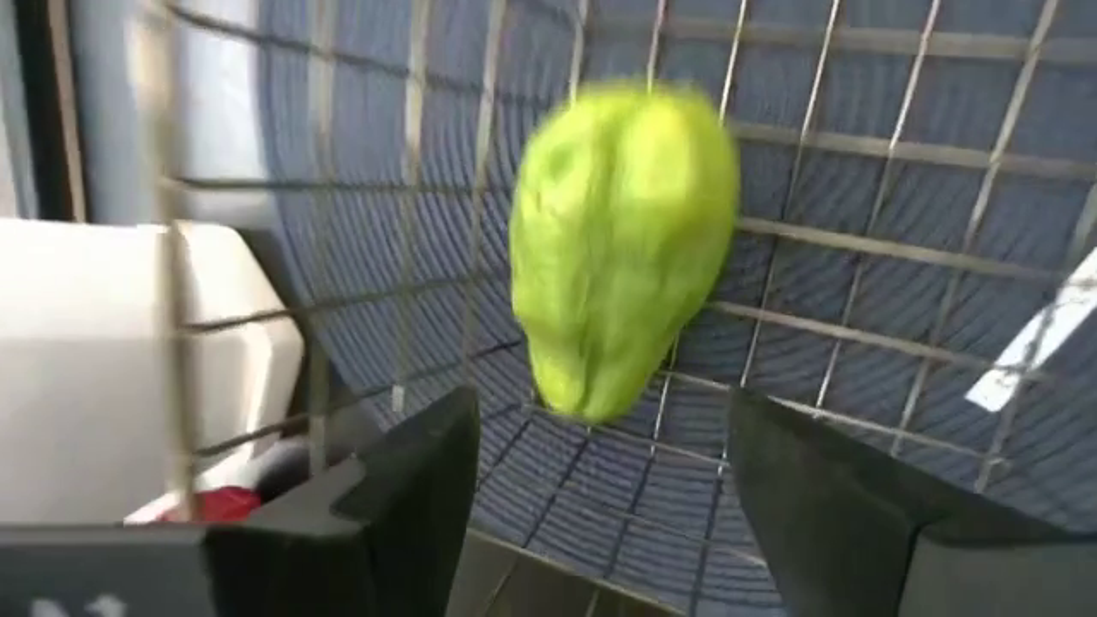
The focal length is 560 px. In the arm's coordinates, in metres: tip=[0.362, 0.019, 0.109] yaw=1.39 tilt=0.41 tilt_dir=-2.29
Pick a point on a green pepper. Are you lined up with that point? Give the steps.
Green pepper: pixel (621, 249)
Going straight down, the gripper lands at: (650, 360)
Gap right in the image ≈ -0.006 m
Gap up in the image ≈ 0.030 m
Image right, in the arm's axes = (cos(yaw), sin(yaw)) = (cos(1.39), sin(1.39)) = (0.180, 0.984)
Image up, in the arm's axes = (-sin(yaw), cos(yaw)) = (-0.984, 0.180)
Move = gap right × image right + gap up × image up = -0.006 × (0.180, 0.984) + 0.030 × (-0.984, 0.180) = (-0.031, -0.001) m
Target = tip + move = (0.362, 0.019) + (-0.031, -0.001) = (0.331, 0.018) m
Length of the move = √((-0.031)² + (-0.001)²) = 0.031 m
Lined up (within 0.02 m)? 0.031 ≥ 0.02, so no
